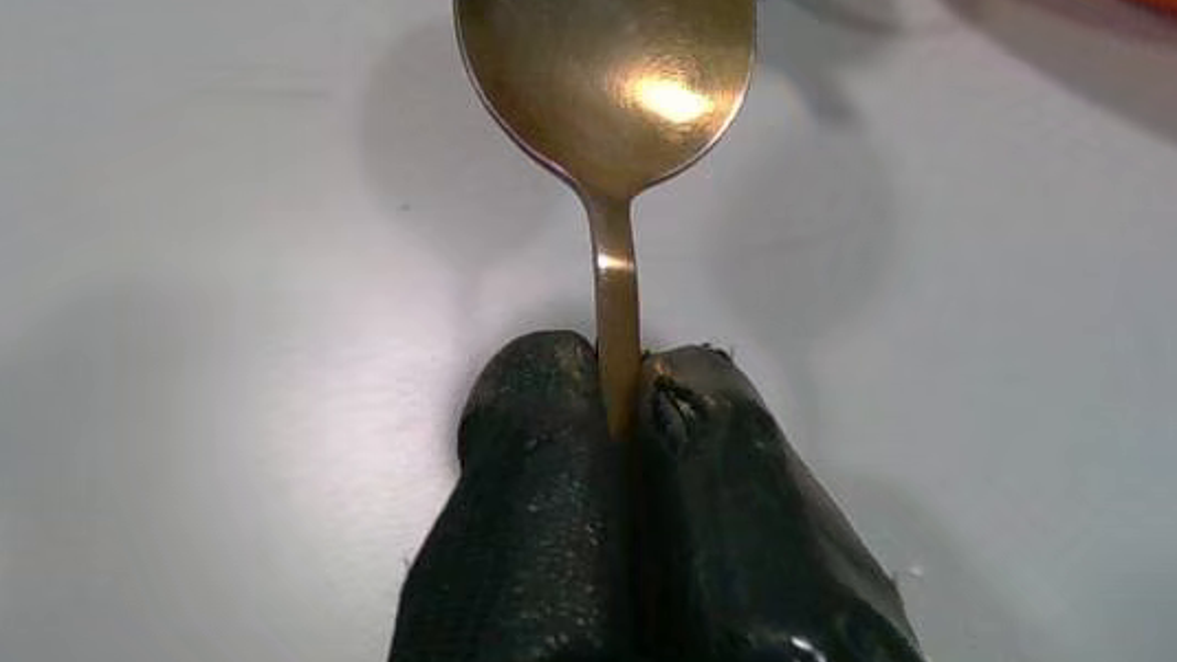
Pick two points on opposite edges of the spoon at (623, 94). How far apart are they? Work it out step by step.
Physical size ~ 3.5 cm
Opposite edges: (513, 139), (754, 43)
Size in pixels = sqrt((754 - 513)**2 + (139 - 43)**2) = 259 px
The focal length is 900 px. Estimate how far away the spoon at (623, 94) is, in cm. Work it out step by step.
Depth = focal length * physical size / size in pixels = 900 * 3.5 / 259 = 12.2 cm
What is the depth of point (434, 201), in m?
0.196
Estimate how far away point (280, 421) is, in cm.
16.1
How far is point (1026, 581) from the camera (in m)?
0.160
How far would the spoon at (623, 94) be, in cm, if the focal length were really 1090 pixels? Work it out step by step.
Depth = focal length * physical size / size in pixels = 1090 * 3.5 / 259 = 14.7 cm
